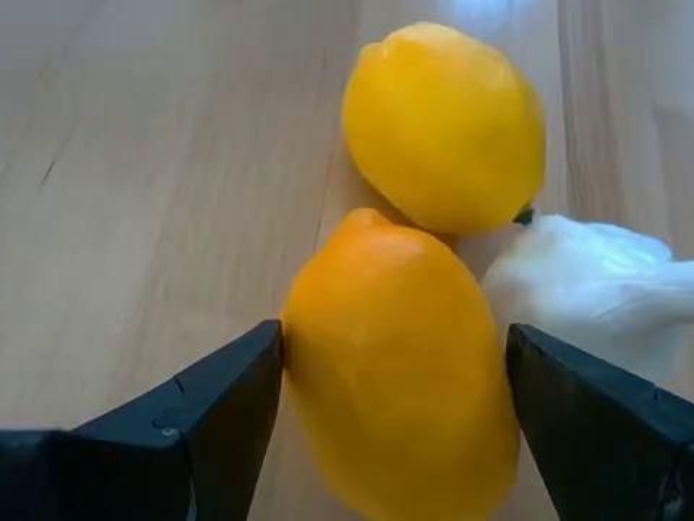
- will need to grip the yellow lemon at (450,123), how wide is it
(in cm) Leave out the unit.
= 6.6
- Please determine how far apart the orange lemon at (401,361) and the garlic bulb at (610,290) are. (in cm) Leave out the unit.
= 5.8
